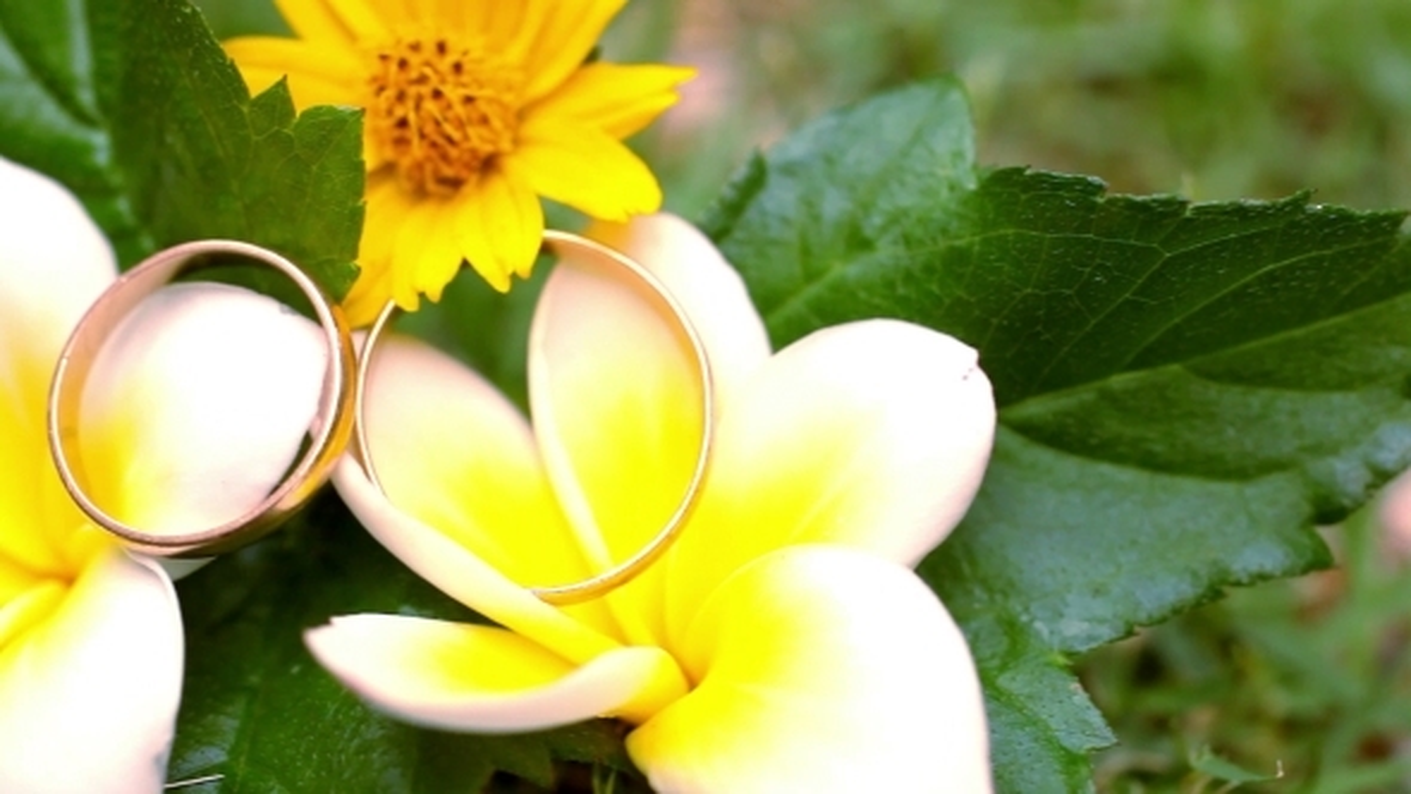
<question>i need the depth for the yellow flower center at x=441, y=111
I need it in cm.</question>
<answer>13.0</answer>
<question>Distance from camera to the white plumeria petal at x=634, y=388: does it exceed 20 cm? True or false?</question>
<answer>false</answer>
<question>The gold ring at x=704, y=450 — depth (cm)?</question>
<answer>12.5</answer>
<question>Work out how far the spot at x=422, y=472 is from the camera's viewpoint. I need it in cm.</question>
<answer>12.8</answer>
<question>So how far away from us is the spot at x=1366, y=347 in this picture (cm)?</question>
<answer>12.9</answer>
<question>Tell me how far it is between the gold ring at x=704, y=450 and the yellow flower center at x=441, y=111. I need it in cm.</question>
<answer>2.6</answer>
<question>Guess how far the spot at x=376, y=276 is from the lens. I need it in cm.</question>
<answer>13.0</answer>
